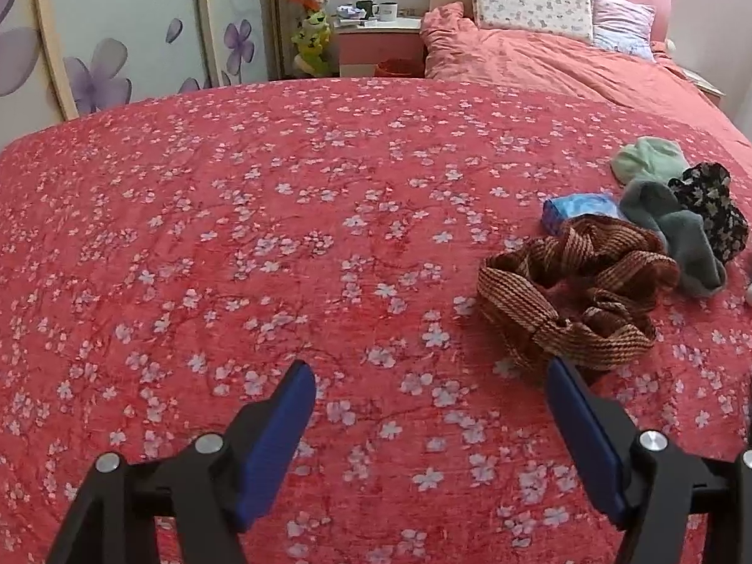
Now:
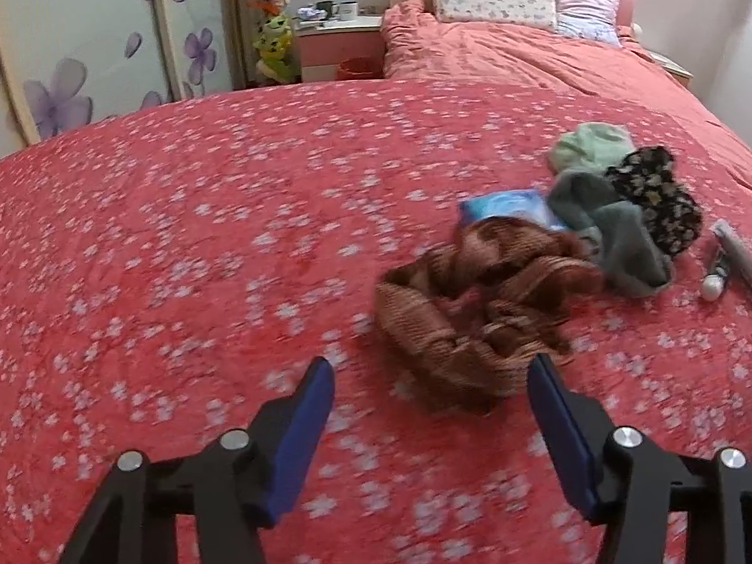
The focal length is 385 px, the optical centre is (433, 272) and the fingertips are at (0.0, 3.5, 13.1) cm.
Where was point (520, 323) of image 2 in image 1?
[619, 307]
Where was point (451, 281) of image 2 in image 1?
[554, 269]
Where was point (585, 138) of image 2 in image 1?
[645, 151]
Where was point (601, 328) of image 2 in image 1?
[668, 322]
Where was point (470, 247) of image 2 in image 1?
[572, 239]
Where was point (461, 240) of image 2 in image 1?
[561, 233]
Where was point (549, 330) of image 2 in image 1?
[641, 315]
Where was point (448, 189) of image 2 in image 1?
[526, 189]
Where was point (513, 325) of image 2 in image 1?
[611, 309]
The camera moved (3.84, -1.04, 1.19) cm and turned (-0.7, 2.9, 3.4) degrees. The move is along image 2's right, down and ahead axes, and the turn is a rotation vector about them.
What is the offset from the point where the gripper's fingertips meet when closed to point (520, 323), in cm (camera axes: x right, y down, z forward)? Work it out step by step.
Match in image 1: (619, 307)
Lens distortion: too large to triangulate
Depth by eye ≈ 14.0 cm
Right of the camera = (x - centre x) * depth / focal length = (520 - 433) * 14.0 / 385 = 3.2 cm
Down from the camera = (y - centre y) * depth / focal length = (323 - 272) * 14.0 / 385 = 1.9 cm
From the fingertips = (right, down, depth) - fingertips = (3.2, 1.9, 14.0) - (0.0, 3.5, 13.1) = (3.2, -1.6, 0.9) cm
If I closed now, would that point be between the fingertips? maybe
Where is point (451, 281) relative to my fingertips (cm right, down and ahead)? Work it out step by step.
Match in image 1: (554, 269)
Lens distortion: small
Corrected for the turn = (554, 269) rotated by (0.7, -2.9, -3.4) degrees = (532, 258)
Parallax in x = 532 - 451 = 81 px
Pixels from centre = 532 - 433 = 99 px
Depth = (focal length * move right - pixels from centre * move ahead) / parallax = (385 * 3.84 - 99 * 1.19) / 81 = (1478.4 - 117.81) / 81 = 1360.59 / 81 = 16.8 cm
Right of the camera = (x - centre x) * depth / focal length = (451 - 433) * 16.8 / 385 = 0.8 cm
Down from the camera = (y - centre y) * depth / focal length = (281 - 272) * 16.8 / 385 = 0.4 cm
From the fingertips = (right, down, depth) - fingertips = (0.8, 0.4, 16.8) - (0.0, 3.5, 13.1) = (0.8, -3.1, 3.7) cm
If I closed now, would that point be between the fingertips? no
